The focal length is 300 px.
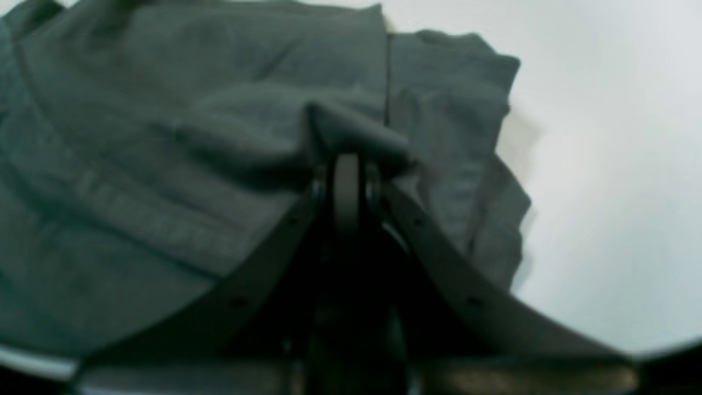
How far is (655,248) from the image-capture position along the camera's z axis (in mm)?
128

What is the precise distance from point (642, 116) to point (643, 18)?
9.9cm

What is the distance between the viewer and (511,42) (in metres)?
0.187

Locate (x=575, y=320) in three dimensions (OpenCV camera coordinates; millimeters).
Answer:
(87, 48, 116)

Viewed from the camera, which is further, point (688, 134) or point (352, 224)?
point (688, 134)

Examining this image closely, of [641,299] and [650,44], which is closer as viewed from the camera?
[641,299]

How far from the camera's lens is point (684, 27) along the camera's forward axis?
200 millimetres

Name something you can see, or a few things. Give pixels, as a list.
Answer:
- cloth [137,164]

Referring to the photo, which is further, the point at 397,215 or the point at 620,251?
the point at 620,251

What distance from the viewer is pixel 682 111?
162 millimetres

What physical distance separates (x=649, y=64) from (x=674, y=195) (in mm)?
95

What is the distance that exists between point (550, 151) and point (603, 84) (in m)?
0.063

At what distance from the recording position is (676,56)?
0.605 feet

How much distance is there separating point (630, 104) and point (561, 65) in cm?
4.2

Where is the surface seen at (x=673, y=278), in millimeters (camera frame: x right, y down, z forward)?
(134, 33, 123)

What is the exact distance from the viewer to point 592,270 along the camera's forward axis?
124 millimetres

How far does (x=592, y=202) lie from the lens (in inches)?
5.39

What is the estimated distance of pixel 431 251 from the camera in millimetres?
71
